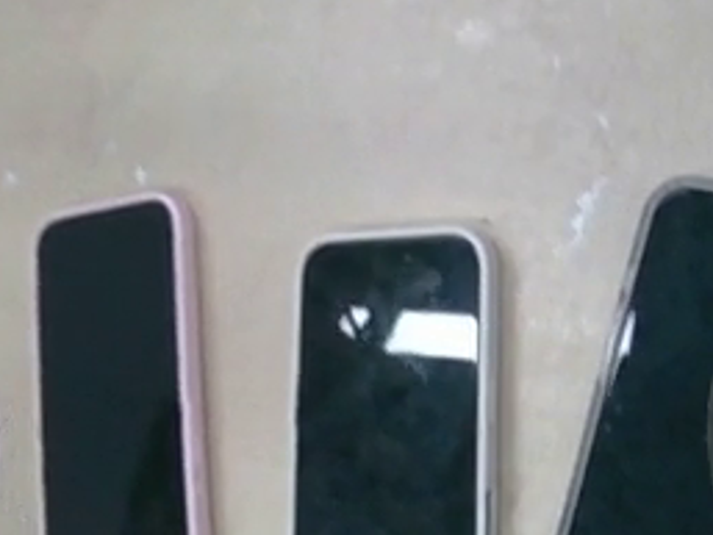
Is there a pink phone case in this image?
Yes
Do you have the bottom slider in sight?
No
